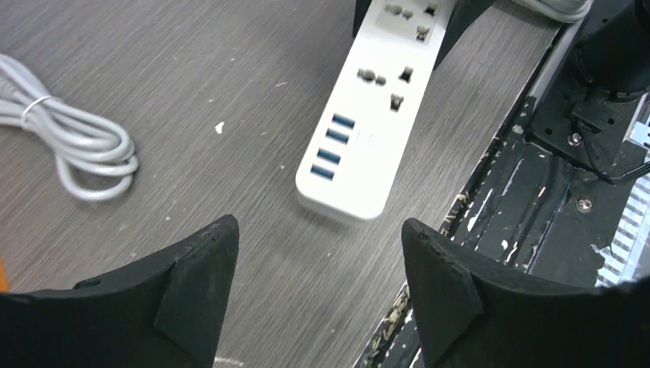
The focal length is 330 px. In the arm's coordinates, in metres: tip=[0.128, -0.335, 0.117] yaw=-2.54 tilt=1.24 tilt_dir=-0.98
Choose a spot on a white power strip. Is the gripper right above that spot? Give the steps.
White power strip: at (348, 166)
Spot straight below the gripper: (315, 259)
Gap right in the picture ~ 0.015 m
Gap up in the picture ~ 0.034 m
Picture right, in the arm's axes = (cos(yaw), sin(yaw)) = (cos(-2.54), sin(-2.54)) = (-0.824, -0.566)
Picture up, in the arm's axes = (-sin(yaw), cos(yaw)) = (0.566, -0.824)
Move = gap right * picture right + gap up * picture up = 0.015 * (-0.824, -0.566) + 0.034 * (0.566, -0.824) = (0.007, -0.037) m
New position = tip + move = (0.128, -0.335) + (0.007, -0.037) = (0.135, -0.372) m
Distance to move = sqrt(0.007**2 + (-0.037)**2) = 0.038 m
Lined up (within 0.02 m)? 0.038 >= 0.02, so no
